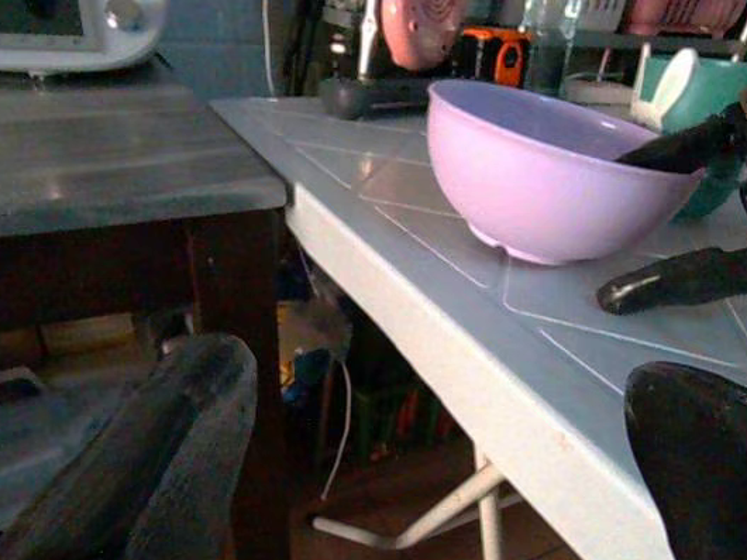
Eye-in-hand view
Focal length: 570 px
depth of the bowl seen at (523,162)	240 mm
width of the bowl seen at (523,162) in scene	121 mm
